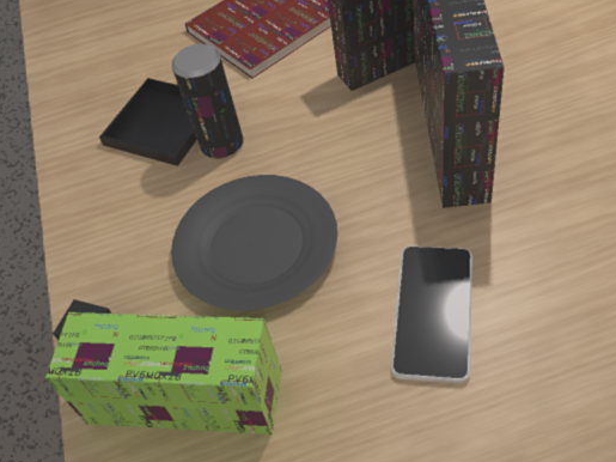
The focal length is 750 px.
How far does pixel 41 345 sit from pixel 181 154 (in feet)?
2.783

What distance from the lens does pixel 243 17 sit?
3.353 ft

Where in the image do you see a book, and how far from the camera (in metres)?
(267,17), 1.015 metres

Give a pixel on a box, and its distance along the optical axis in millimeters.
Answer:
[168, 371], 612 millimeters

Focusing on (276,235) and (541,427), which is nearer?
(541,427)

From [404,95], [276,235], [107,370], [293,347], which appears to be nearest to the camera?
[107,370]

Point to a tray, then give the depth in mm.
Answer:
(152, 125), 932 mm

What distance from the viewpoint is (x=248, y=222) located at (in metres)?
0.816

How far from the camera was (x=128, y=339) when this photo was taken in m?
0.636

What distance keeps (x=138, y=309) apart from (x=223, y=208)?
0.143m

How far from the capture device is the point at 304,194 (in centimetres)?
81.7

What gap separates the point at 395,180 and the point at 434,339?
208mm

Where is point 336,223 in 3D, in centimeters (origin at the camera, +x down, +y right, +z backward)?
(-0.8, 3.0, -78.5)

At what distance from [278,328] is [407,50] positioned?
400 mm

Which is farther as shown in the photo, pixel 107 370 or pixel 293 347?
pixel 293 347

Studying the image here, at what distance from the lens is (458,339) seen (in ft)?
2.269

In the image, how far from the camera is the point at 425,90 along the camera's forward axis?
0.847 metres

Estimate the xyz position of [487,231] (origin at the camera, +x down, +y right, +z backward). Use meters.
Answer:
(0.001, 0.186, -0.771)

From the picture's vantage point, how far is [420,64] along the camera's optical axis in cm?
87.0

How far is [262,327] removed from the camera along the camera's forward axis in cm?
62.6

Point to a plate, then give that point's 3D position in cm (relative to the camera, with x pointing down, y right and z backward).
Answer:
(254, 242), at (1.2, -5.7, -79.8)
